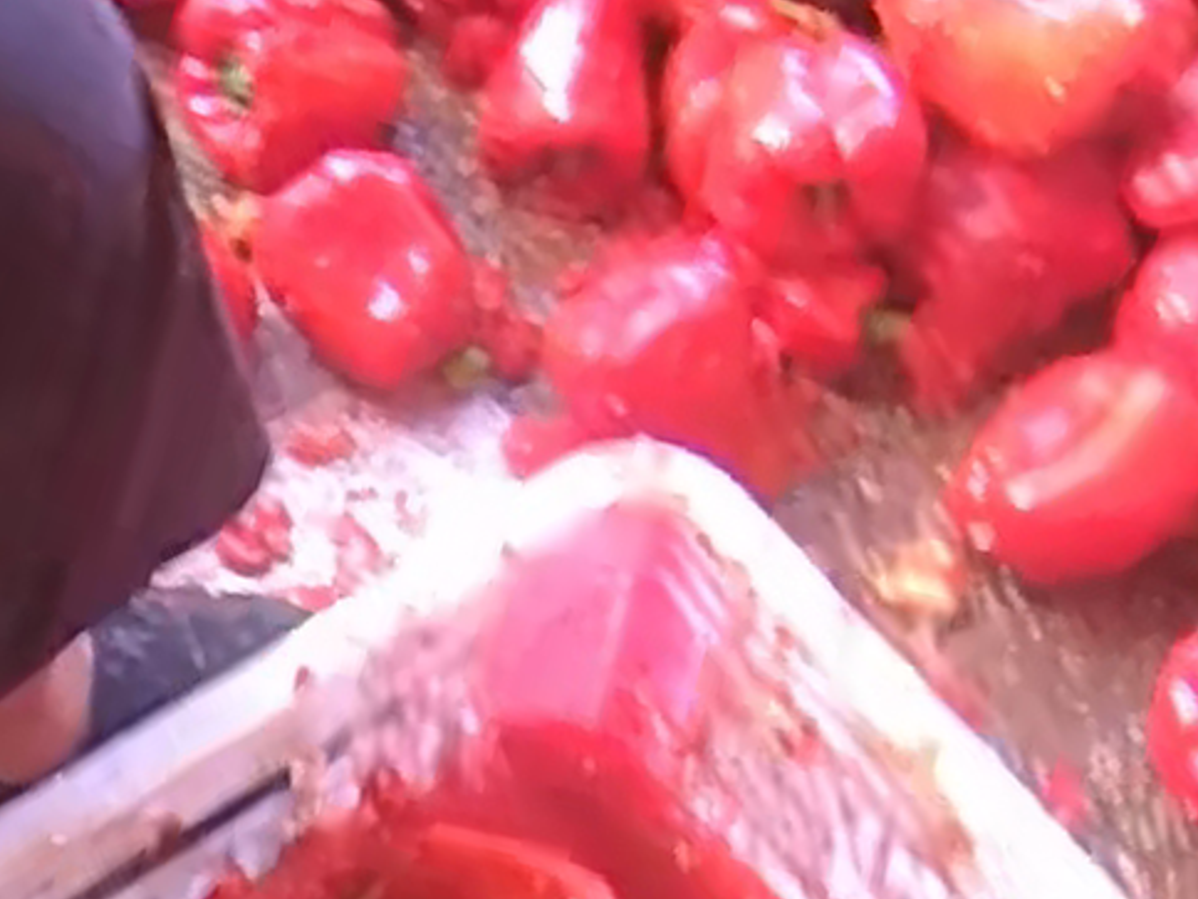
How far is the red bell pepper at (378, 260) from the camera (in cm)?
86.3
